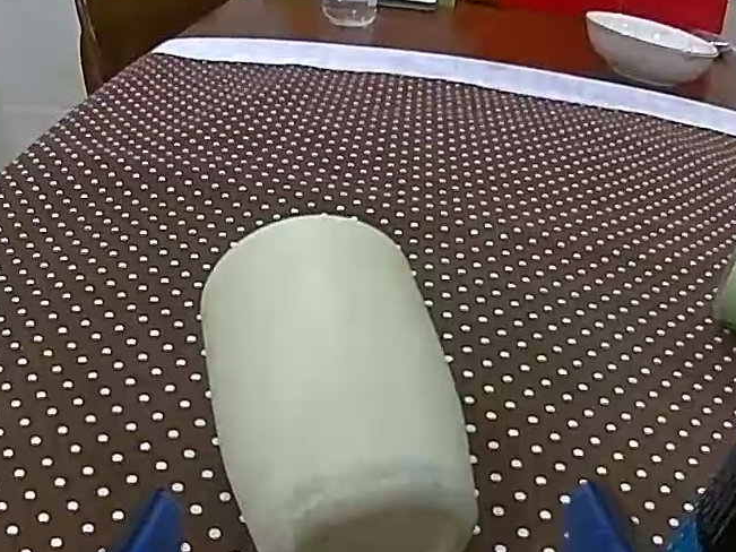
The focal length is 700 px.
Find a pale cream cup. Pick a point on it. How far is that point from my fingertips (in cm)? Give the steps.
Where the fingertips would meet: pixel (369, 497), depth ≈ 13.1 cm
Pale cream cup: pixel (332, 405), depth ≈ 18.2 cm
Forward = object depth - fingertip depth = 18.2 - 13.1 = 5.1 cm
Right of the fingertips ≈ -1.0 cm
Down from the fingertips ≈ -1.1 cm
Distance = √(forward² + right² + down²) = √(5.1² + (-1.0)² + (-1.1)²) = 5.3 cm
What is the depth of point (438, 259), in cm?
37.7
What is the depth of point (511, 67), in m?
0.69
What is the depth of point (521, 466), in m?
0.26
